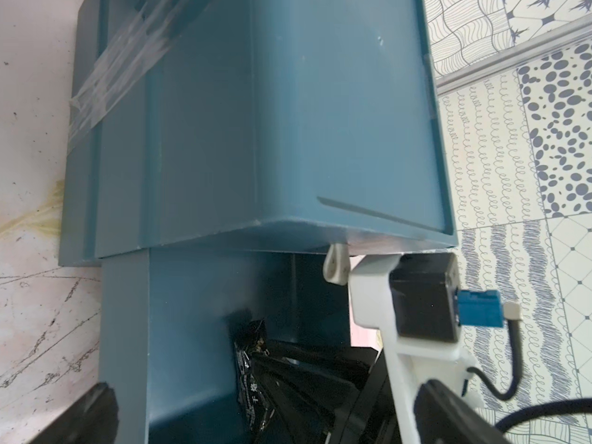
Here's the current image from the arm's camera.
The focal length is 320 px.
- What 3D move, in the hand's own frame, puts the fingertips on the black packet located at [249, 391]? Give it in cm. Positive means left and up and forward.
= [1.6, -15.5, 11.7]
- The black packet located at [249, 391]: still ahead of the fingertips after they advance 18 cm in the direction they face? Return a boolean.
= False
